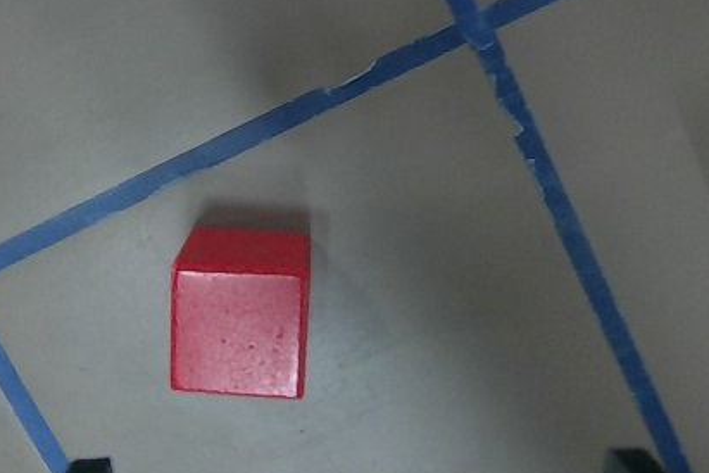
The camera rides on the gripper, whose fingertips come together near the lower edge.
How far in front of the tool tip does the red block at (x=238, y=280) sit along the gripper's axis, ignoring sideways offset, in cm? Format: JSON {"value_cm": 11.8}
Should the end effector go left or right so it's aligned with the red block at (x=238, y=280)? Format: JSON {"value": "left"}
